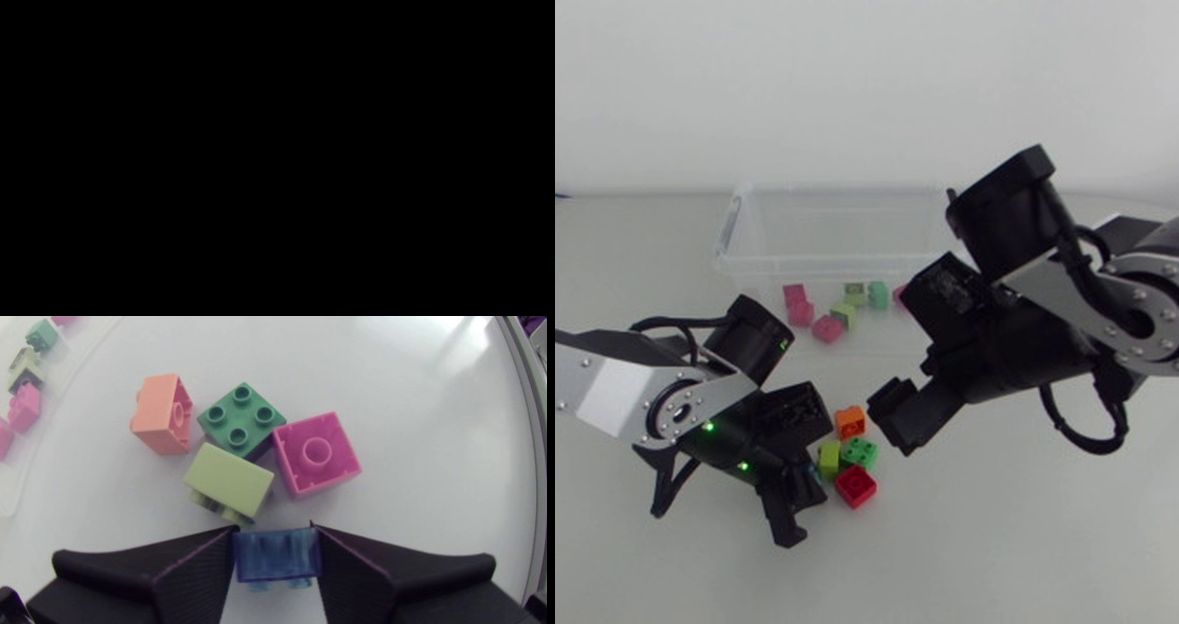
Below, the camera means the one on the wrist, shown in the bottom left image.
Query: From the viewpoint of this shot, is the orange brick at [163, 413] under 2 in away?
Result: no
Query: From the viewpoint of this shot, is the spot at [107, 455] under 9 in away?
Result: yes
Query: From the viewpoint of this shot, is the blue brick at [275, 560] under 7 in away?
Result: yes
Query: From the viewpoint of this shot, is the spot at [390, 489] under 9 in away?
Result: yes
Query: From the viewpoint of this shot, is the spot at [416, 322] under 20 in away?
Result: yes
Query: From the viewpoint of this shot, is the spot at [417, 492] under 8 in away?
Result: yes
